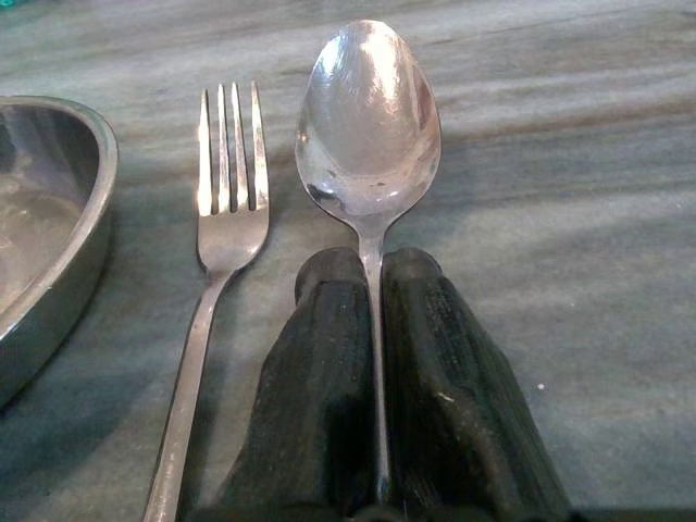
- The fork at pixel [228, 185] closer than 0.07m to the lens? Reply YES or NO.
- NO
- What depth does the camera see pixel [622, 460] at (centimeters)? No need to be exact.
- 8cm
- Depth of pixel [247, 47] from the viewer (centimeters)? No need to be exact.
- 24cm
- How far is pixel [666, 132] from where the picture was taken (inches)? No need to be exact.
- 6in
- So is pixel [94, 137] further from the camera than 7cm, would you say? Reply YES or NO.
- YES
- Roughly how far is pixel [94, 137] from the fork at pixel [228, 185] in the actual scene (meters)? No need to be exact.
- 0.04m
